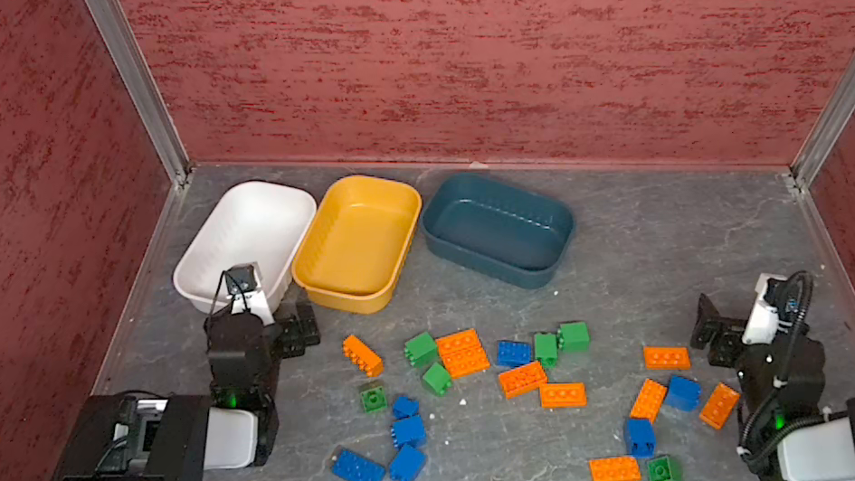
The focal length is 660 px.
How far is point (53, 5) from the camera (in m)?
0.908
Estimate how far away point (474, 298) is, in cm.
106.1
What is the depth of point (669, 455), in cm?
89.5
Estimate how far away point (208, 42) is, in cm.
106.4
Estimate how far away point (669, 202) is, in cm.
119.8
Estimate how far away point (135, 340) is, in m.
1.034
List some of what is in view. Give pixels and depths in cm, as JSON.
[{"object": "blue long lego brick", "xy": [352, 467], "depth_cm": 86.8}]
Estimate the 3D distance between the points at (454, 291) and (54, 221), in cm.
58.6
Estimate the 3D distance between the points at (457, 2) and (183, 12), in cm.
43.1
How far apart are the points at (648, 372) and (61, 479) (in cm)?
74.8
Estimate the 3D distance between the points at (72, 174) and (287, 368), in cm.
41.8
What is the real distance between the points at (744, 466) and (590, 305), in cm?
31.3
